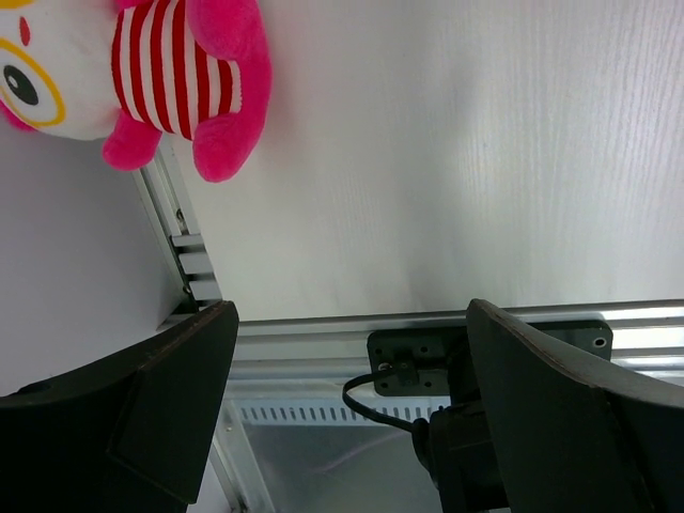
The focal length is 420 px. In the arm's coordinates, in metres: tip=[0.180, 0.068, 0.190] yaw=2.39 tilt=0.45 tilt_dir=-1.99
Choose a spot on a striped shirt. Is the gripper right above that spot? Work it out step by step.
Striped shirt: at (172, 86)
Spot straight below the gripper: (390, 180)
Gap right in the picture ≈ -0.124 m
Gap up in the picture ≈ 0.069 m
Picture right, in the arm's axes = (cos(yaw), sin(yaw)) = (cos(2.39), sin(2.39)) = (-0.731, 0.683)
Picture up, in the arm's axes = (-sin(yaw), cos(yaw)) = (-0.683, -0.731)
Move = gap right × picture right + gap up × picture up = -0.124 × (-0.731, 0.683) + 0.069 × (-0.683, -0.731) = (0.044, -0.135) m
New position = tip + move = (0.180, 0.068) + (0.044, -0.135) = (0.224, -0.067) m
Distance to move = √(0.044² + (-0.135)²) = 0.142 m
Lined up (within 0.02 m)? 0.142 ≥ 0.02, so no
